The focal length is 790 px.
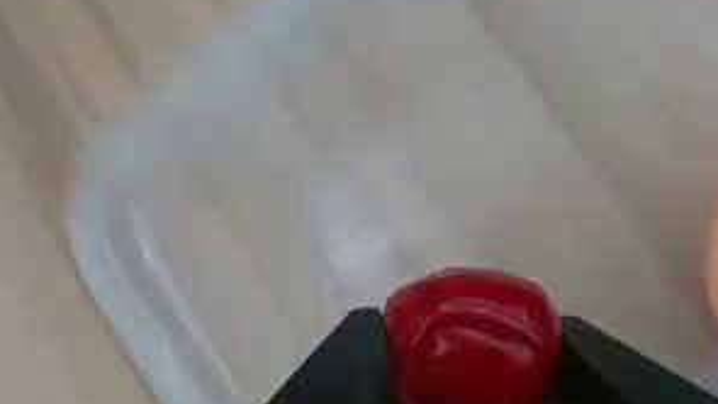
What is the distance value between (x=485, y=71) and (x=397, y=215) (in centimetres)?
4.9

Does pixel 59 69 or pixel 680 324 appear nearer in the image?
pixel 680 324

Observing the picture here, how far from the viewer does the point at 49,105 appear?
0.832 feet

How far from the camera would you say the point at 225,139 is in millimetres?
242

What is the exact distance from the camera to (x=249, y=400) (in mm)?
238

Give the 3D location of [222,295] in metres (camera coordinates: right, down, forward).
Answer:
(-0.041, 0.029, 0.241)

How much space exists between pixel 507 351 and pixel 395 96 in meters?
0.141

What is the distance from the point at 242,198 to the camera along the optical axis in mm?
240

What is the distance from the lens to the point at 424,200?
9.00 inches

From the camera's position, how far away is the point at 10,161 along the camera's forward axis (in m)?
0.256

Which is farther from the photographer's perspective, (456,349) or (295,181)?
(295,181)

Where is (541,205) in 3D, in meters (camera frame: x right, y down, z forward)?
(0.052, 0.001, 0.222)

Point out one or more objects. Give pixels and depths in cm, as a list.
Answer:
- small glossy red fruit [466, 358]: 9.9 cm

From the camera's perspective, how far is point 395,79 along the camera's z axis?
232mm

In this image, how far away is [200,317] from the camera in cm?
24.2

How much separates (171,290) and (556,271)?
0.116m

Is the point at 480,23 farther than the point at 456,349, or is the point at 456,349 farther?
the point at 480,23

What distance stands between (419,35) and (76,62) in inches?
4.31
